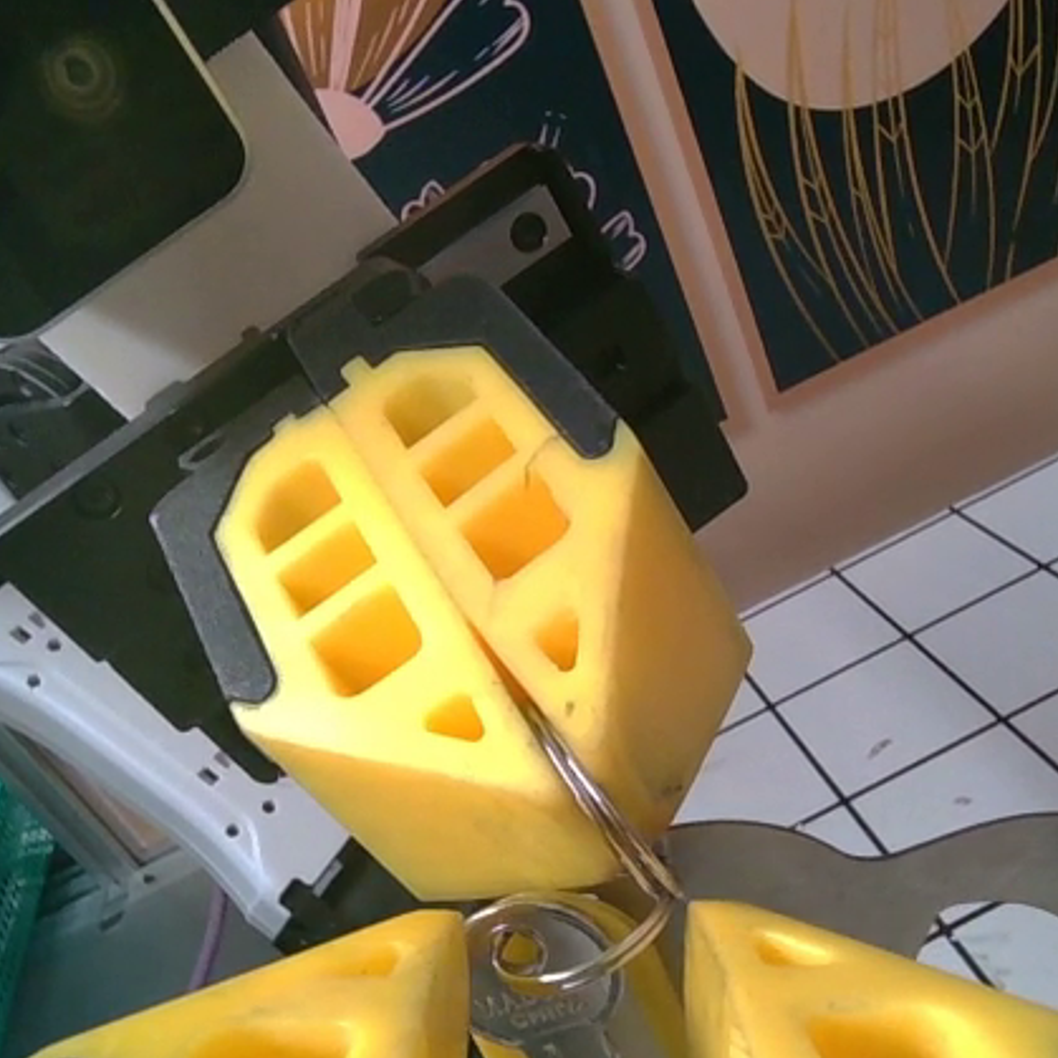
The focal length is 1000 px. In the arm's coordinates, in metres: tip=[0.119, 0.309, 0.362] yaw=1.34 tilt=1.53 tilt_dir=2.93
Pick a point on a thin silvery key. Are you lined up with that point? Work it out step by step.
Thin silvery key: pixel (556, 1028)
Where the gripper would land if lowered vertically: (582, 972)
Error right in the image ≈ -0.006 m
Error up in the image ≈ 0.001 m
Image right, in the arm's axes = (cos(yaw), sin(yaw)) = (cos(1.34), sin(1.34)) = (0.229, 0.973)
Image up, in the arm's axes = (-sin(yaw), cos(yaw)) = (-0.973, 0.229)
Move = error right × image right + error up × image up = -0.006 × (0.229, 0.973) + 0.001 × (-0.973, 0.229) = (-0.002, -0.006) m
New position = tip + move = (0.119, 0.309) + (-0.002, -0.006) = (0.117, 0.303) m
Distance to move = √((-0.002)² + (-0.006)²) = 0.006 m
Lined up (within 0.02 m)? 0.006 < 0.02, so yes
